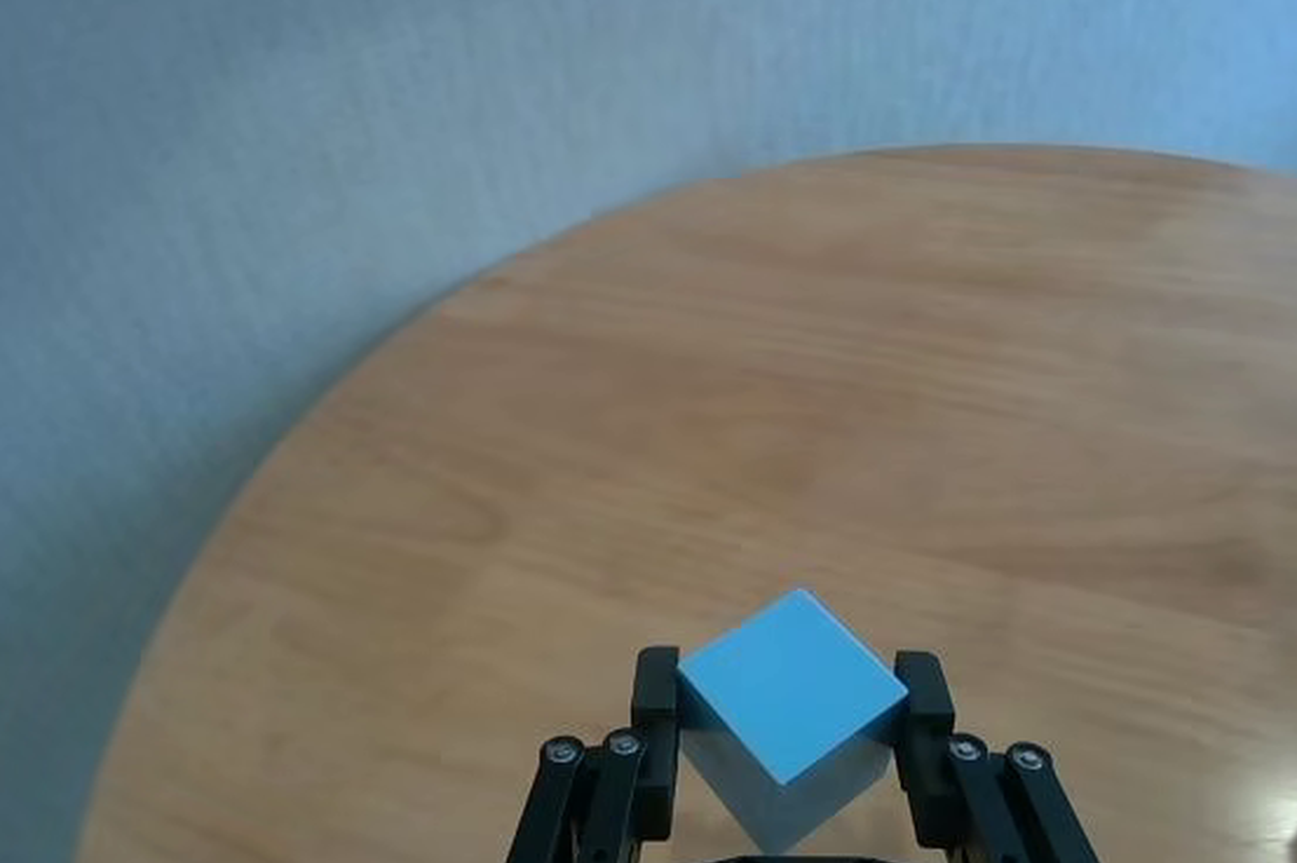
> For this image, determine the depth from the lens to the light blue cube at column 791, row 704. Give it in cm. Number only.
16.0
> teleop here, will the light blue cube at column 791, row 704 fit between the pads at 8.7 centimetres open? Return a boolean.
true
